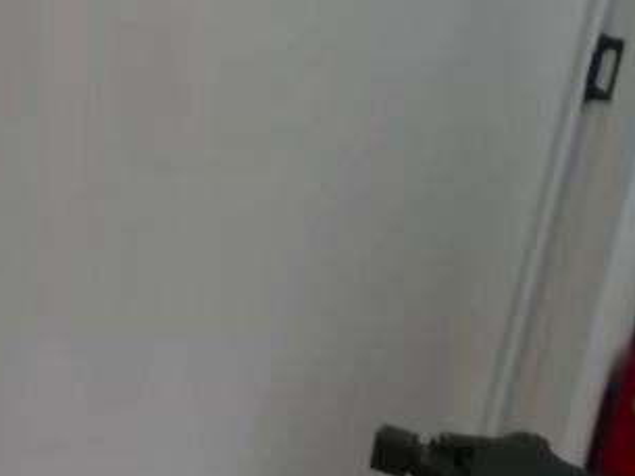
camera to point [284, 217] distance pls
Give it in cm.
80.6 centimetres
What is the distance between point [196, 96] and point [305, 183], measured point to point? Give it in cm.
18.8 centimetres
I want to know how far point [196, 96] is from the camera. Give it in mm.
649 millimetres
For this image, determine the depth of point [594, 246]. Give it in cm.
232.8 centimetres
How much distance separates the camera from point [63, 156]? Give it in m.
0.549 metres
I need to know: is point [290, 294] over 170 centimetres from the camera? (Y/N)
N
